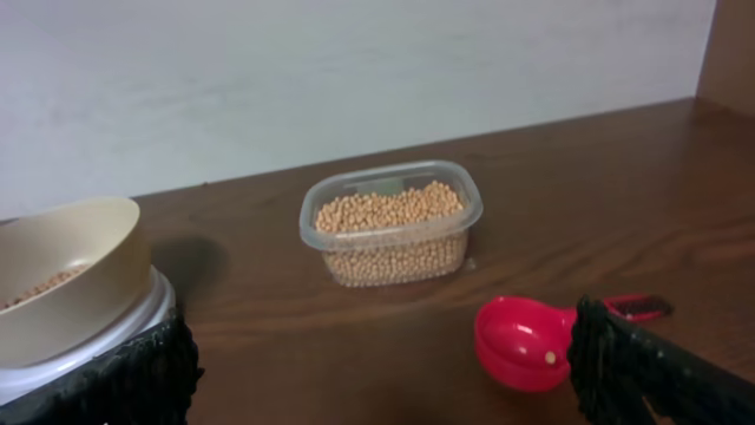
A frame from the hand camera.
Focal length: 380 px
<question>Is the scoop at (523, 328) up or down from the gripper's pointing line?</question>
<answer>down</answer>
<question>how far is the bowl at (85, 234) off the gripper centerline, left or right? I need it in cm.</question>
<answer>28.6 to the left</answer>
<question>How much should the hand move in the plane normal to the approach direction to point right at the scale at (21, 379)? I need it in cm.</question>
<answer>25.5 to the left, 15.4 down</answer>
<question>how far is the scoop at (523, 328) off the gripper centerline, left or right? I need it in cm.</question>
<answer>10.8 to the right</answer>
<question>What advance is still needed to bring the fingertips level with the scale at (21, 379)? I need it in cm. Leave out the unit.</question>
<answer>12.5</answer>
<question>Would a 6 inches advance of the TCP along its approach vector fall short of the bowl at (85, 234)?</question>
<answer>Yep</answer>
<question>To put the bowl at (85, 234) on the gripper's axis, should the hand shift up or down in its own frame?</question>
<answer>down</answer>
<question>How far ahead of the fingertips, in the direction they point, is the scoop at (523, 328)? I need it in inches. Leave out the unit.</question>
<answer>5.7</answer>
